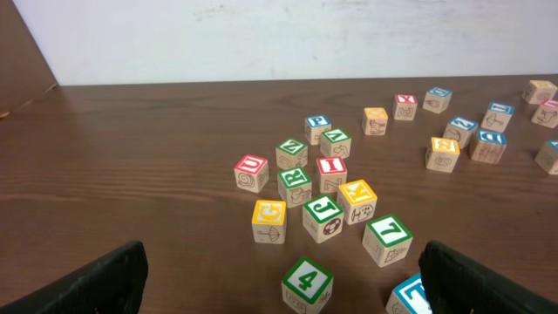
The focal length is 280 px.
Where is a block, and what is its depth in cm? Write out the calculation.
Location: (250, 168)
Edge pixels: (251, 155), (251, 191)
Size in the image = 191 − 155 = 36 px
True size ≈ 4.3 cm
Distance from the camera = focal length × true size / size in the image = 280 × 4.3 / 36 = 33.4 cm
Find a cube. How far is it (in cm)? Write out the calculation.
Location: (388, 238)
Edge pixels: (373, 220), (401, 258)
Size in the image = √((401 − 373)² + (258 − 220)²) = 47 px
True size ≈ 4.2 cm
Distance from the camera = focal length × true size / size in the image = 280 × 4.2 / 47 = 25.0 cm
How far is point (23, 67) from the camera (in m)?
0.567
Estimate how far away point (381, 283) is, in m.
0.244
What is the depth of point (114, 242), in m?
0.289
